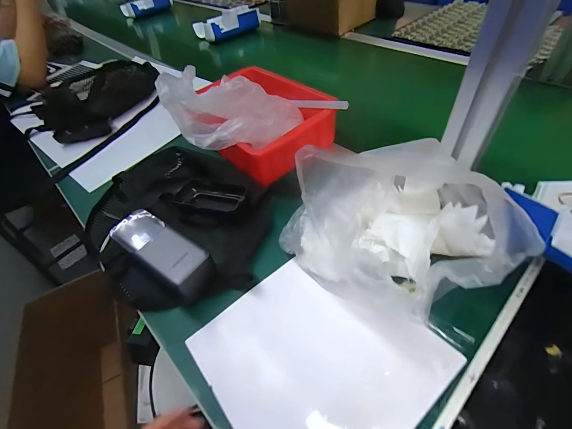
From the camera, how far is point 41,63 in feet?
2.621

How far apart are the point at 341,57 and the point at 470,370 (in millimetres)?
1080

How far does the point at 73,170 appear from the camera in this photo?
0.545 metres

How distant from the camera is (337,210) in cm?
34.0

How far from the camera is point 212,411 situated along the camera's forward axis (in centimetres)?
27.2

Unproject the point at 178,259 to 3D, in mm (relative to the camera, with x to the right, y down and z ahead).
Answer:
(-116, 49, 321)

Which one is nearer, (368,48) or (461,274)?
(461,274)

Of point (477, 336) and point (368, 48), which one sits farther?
point (368, 48)

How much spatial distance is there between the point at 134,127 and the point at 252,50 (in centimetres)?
54.2

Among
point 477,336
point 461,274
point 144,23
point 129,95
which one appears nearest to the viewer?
point 461,274

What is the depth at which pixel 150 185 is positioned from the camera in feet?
1.544

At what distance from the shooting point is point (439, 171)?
0.307 metres

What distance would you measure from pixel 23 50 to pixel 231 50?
1.742 feet

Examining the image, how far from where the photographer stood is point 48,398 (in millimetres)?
668

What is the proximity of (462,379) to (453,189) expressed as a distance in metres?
0.178

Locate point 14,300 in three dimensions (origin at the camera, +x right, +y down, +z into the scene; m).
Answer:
(-1.153, 0.364, 1.258)

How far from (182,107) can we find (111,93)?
450 mm

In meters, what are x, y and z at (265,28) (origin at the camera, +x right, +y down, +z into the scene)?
(-0.068, -0.599, 0.957)

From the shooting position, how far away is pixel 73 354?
684mm

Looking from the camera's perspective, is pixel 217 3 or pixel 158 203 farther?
pixel 217 3

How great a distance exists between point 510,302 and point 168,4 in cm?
147.9

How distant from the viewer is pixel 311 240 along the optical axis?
34.4cm

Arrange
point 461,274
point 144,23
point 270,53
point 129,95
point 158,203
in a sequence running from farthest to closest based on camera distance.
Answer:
point 144,23
point 270,53
point 129,95
point 158,203
point 461,274
